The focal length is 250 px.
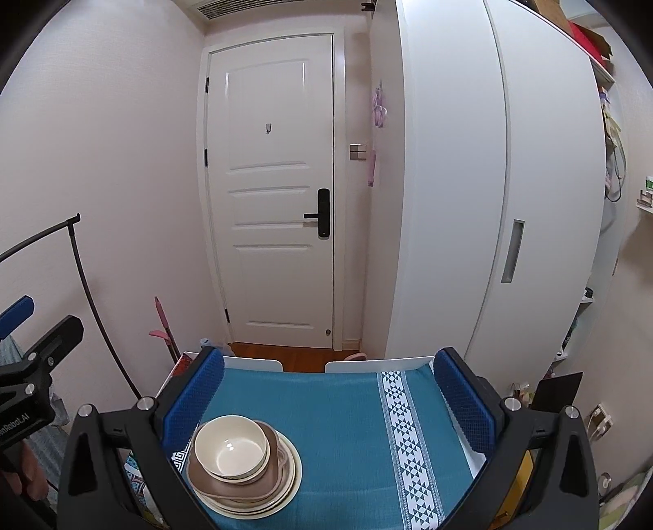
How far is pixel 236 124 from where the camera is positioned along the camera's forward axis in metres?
1.175

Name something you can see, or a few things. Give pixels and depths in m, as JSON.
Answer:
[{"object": "counter", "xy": [335, 408], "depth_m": 0.495}]

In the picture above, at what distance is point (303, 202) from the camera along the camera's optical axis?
1.384 meters

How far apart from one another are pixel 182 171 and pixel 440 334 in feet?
4.752

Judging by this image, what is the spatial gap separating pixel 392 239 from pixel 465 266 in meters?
0.259

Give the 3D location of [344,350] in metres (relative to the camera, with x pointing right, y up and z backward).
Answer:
(0.131, -0.532, -1.805)

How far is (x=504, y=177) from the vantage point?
57.4cm

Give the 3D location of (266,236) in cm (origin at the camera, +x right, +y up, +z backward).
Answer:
(-36.8, 25.8, -148.4)

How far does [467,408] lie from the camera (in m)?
0.077

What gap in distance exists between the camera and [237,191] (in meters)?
1.363

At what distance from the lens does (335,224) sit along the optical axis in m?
1.415

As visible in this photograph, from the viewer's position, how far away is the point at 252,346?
5.888 ft

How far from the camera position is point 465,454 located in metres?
0.348

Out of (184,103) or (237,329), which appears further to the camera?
(237,329)

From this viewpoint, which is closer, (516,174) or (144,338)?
(516,174)

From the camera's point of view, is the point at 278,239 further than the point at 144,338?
Yes

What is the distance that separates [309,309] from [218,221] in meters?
0.836

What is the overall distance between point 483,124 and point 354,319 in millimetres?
1427
